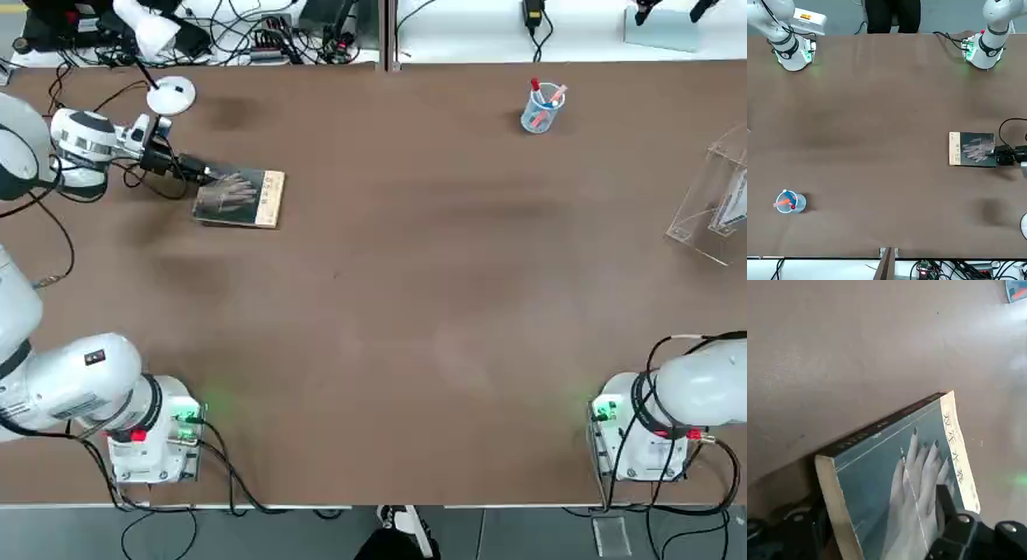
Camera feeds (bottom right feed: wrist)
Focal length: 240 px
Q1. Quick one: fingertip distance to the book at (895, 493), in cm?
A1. 0.6 centimetres

